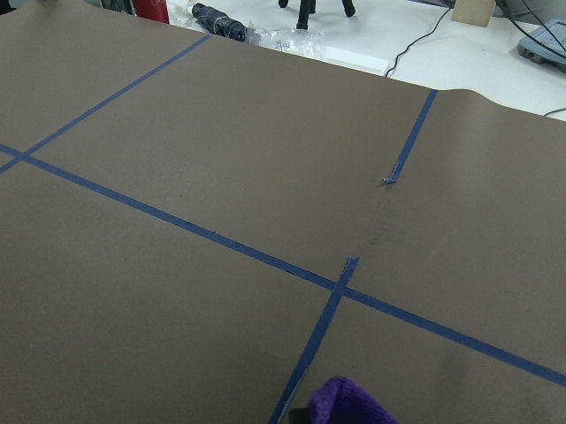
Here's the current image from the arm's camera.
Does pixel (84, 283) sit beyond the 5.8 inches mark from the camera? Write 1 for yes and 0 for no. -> 1
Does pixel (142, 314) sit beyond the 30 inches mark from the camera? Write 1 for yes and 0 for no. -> 0
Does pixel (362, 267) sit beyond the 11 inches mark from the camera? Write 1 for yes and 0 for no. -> 1
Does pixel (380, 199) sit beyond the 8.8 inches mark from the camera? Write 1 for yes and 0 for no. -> 1
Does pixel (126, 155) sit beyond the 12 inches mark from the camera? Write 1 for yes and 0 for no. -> 1
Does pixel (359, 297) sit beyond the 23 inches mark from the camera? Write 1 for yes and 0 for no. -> 0
